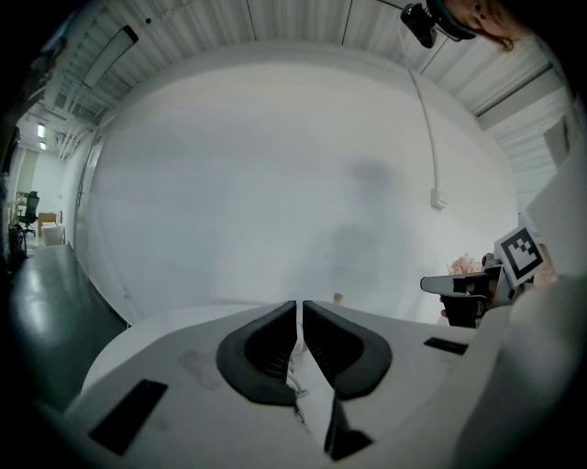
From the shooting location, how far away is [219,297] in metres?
0.511

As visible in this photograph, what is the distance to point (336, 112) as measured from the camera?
0.499 m

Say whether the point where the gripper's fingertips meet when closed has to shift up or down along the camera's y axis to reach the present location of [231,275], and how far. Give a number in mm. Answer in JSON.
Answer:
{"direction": "down", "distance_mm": 113}

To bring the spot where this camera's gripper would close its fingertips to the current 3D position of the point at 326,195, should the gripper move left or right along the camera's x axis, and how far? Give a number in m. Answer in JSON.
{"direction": "right", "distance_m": 0.110}

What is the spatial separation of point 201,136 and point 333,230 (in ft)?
2.485

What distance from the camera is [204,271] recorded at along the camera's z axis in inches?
20.22

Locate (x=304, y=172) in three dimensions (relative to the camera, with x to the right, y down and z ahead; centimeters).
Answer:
(3.2, -23.5, 50.5)

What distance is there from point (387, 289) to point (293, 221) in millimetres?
487

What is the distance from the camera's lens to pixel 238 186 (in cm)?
50.9

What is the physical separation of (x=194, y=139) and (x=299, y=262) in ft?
2.509

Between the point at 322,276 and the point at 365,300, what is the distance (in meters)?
0.219

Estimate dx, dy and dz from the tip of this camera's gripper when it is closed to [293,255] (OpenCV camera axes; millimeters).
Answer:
(-14, 26, 397)

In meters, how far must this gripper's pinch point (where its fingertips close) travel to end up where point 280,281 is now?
0.424

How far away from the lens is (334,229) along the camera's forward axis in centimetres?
50.5

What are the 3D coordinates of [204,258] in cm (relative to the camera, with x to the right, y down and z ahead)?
(-38.3, 10.5, 51.3)

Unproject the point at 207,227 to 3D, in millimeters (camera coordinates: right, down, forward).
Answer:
(-360, -25, 513)

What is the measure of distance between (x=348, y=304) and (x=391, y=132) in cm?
81.0

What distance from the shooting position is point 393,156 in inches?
19.51

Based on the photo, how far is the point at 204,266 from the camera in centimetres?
51.3

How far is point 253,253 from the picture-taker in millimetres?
509

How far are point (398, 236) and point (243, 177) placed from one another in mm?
678

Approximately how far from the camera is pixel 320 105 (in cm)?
50.0
